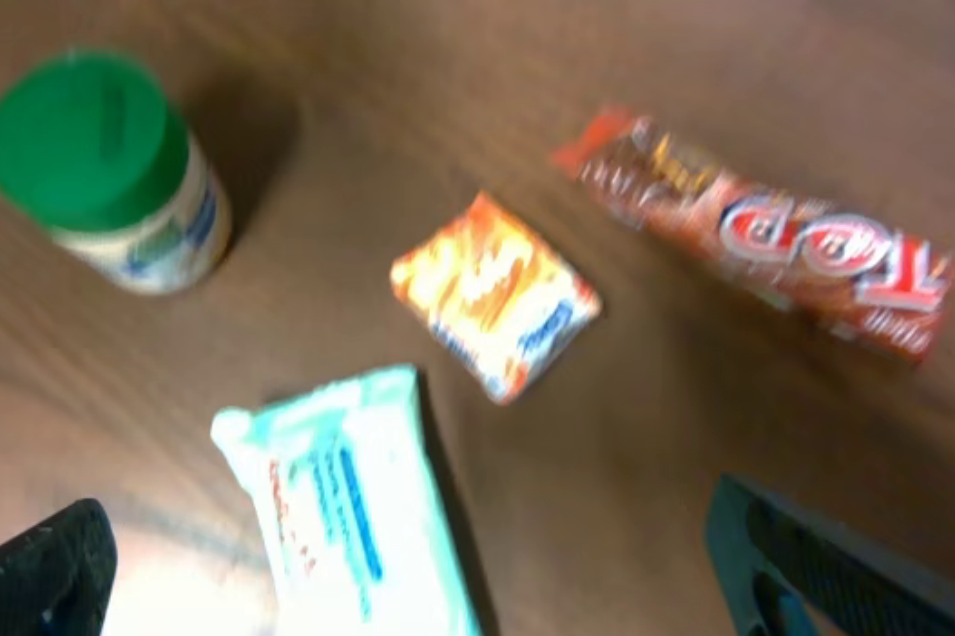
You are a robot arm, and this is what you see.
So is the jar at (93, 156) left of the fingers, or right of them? Left
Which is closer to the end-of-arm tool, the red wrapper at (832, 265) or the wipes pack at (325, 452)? The wipes pack
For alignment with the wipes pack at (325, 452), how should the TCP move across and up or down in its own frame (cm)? Left: 2.7 centimetres and down: 6.4 centimetres
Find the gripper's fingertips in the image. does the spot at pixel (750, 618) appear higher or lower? Lower
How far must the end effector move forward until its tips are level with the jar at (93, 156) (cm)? Approximately 13.0 centimetres
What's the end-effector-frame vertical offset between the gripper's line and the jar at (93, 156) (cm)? Up: 4.1 centimetres
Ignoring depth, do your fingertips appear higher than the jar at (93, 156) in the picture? No
